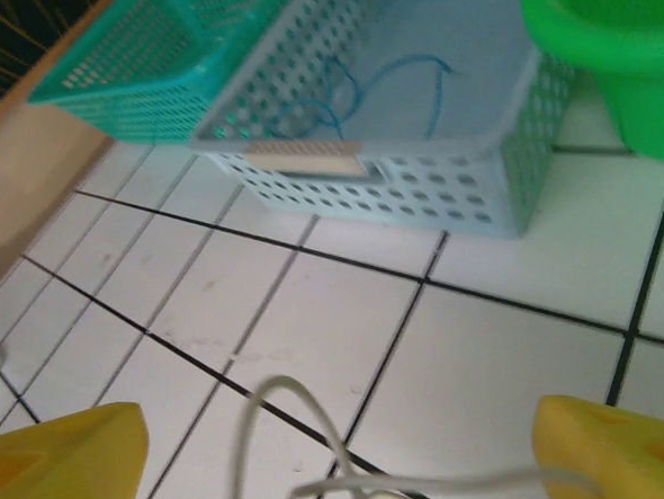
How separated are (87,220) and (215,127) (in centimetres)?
28.6

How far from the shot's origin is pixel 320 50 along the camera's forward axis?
14.63 inches

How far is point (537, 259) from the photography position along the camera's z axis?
225 millimetres

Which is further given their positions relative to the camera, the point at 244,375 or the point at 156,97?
the point at 156,97

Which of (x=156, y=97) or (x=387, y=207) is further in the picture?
(x=156, y=97)

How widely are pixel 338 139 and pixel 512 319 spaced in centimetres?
20.0

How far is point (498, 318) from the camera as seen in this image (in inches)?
8.60

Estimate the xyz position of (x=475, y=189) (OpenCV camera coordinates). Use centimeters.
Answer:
(6.6, -2.7, 20.6)

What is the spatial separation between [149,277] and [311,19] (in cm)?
25.2

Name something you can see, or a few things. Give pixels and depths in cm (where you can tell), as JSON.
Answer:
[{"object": "whitish cable", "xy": [274, 381]}, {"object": "table", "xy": [474, 356], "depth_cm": 21.4}]

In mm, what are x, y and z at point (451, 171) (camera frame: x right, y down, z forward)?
(53, -35, 200)

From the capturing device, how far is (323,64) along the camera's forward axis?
0.38m

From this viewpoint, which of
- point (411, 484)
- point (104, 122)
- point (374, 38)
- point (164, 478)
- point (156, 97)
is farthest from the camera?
point (104, 122)

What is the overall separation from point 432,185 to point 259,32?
0.20 m

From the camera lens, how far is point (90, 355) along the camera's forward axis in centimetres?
35.9

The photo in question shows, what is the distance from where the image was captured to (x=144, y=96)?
37.6cm

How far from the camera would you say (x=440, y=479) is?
0.19 metres

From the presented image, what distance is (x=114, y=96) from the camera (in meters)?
0.39
